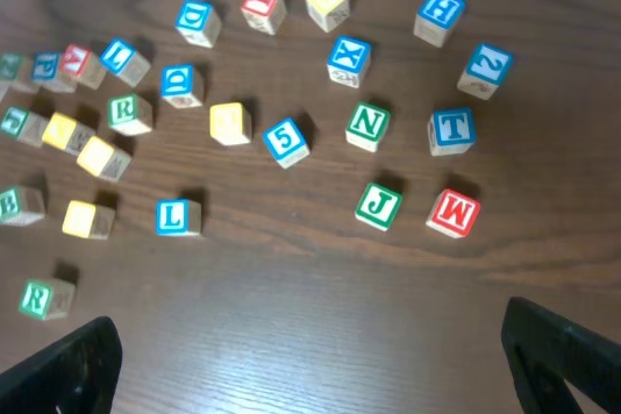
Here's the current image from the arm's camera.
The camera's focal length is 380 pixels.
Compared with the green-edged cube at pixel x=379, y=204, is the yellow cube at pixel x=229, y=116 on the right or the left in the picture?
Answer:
Left.
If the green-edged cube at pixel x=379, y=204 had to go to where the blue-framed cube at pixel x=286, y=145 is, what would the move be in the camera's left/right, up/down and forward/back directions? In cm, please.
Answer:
7.7 cm left, 5.1 cm up and 2.1 cm forward.
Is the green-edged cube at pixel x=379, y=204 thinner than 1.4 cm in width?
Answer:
Nope.
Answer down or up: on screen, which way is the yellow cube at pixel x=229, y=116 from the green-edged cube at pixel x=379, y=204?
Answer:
Up.
